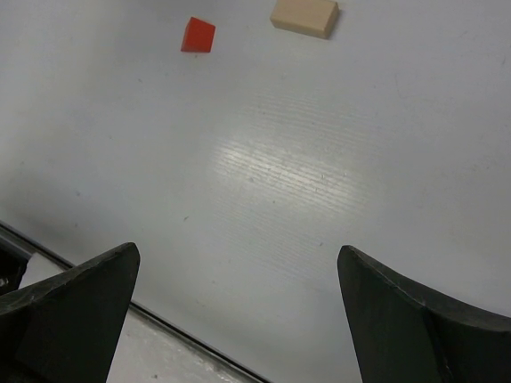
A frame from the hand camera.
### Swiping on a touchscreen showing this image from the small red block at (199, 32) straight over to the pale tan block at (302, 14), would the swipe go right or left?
right

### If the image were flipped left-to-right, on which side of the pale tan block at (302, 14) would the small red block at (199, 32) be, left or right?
right

